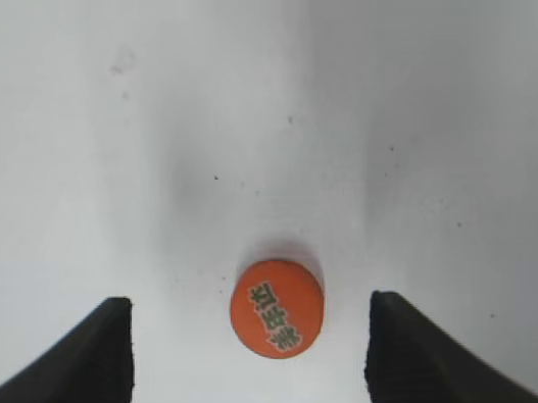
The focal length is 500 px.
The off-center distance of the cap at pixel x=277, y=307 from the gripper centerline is 0.7 centimeters right.
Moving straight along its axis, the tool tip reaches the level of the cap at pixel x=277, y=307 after 1.4 centimeters.
